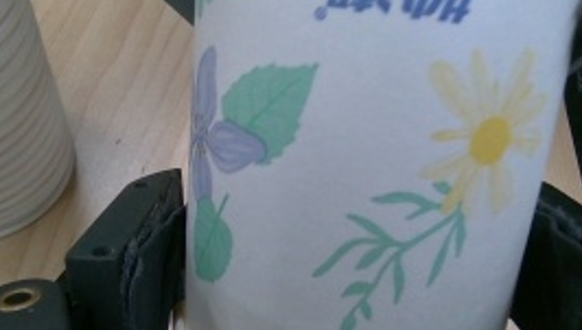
<question>Check whether the distance from the camera to pixel 357,248 exceeds 0.1 meters.</question>
<answer>No.</answer>
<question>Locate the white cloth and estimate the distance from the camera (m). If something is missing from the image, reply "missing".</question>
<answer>missing</answer>
<question>The held cup at 364,210 — depth? (in m)
If something is missing from the image, reply "missing".</question>
<answer>About 0.061 meters.</answer>
